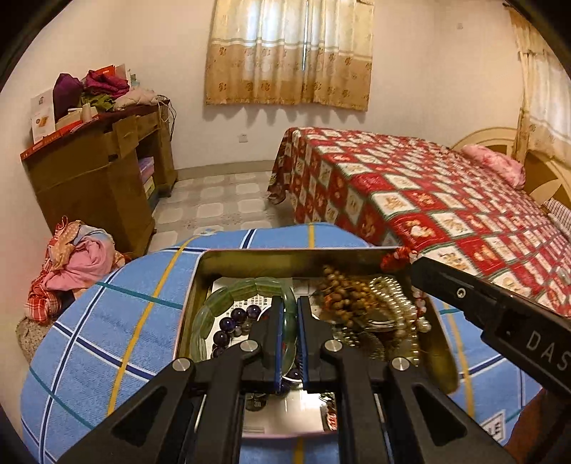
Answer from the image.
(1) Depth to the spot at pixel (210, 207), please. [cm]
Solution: I'd say 149.6cm.
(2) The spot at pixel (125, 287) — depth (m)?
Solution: 0.195m from the camera.
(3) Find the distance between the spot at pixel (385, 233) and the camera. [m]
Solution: About 0.413m.
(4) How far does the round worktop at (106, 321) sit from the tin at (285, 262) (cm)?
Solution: Around 20.1cm, point to point.
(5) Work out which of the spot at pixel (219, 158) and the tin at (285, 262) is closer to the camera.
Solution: That would be the tin at (285, 262).
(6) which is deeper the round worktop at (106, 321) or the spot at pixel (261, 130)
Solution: The more distant is the spot at pixel (261, 130).
